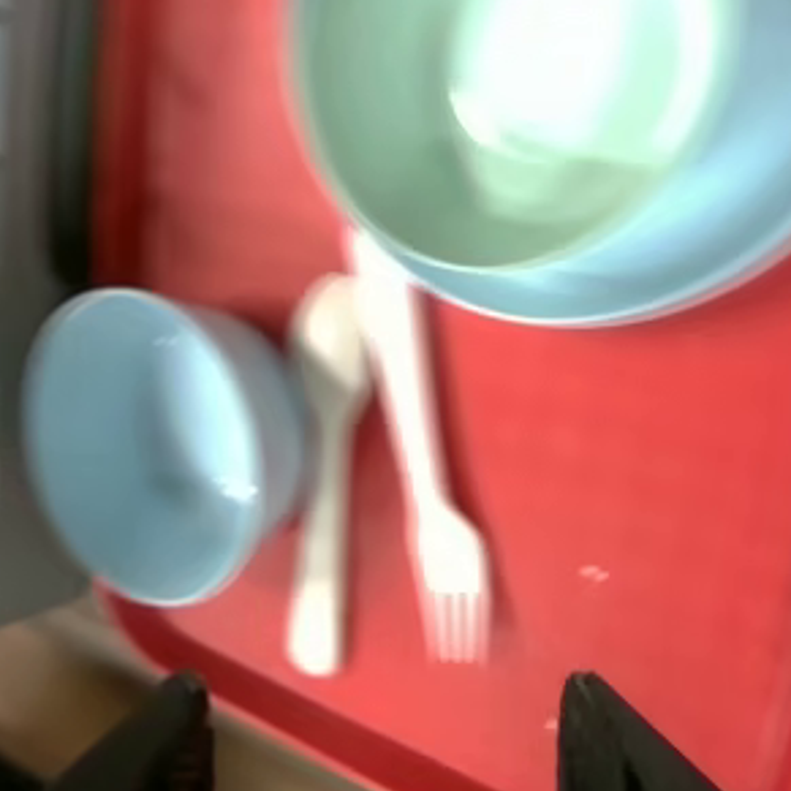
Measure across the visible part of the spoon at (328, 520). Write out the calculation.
Actual span ≈ 15.5 cm
Edge pixels: (327, 675), (331, 276)
Apparent span = √((331 − 327)² + (675 − 276)²) = 399 px
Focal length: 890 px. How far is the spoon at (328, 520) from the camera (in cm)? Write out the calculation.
Depth = focal length × actual span ÷ apparent span = 890 × 15.5 ÷ 399 = 34.6 cm
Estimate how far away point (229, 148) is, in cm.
33.4
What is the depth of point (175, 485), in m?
0.376
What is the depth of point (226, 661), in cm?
38.4
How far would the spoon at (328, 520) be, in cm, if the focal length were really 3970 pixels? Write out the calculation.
Depth = focal length × actual span ÷ apparent span = 3970 × 15.5 ÷ 399 = 154.2 cm
